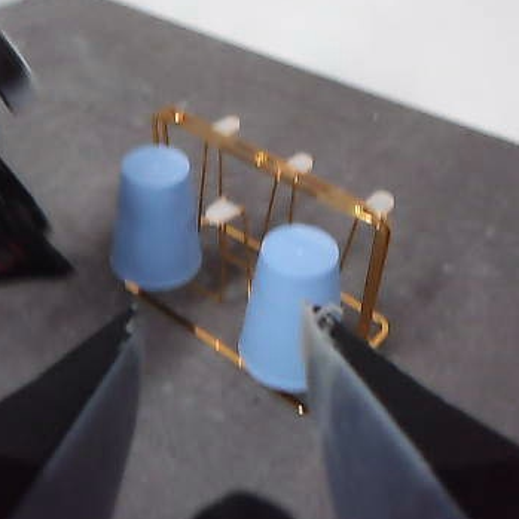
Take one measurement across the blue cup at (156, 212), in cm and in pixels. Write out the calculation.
Physical span ≈ 12.3 cm
Opposite edges: (156, 144), (156, 290)
Span in the image = 290 - 144 = 146 px
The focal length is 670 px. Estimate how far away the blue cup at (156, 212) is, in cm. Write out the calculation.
Distance = focal length × physical span / span in the image = 670 × 12.3 / 146 = 56.4 cm
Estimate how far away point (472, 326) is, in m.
0.615
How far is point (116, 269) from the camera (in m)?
0.576
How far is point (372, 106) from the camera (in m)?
0.899
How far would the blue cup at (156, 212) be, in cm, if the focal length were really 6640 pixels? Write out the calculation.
Distance = focal length × physical span / span in the image = 6640 × 12.3 / 146 = 559.4 cm
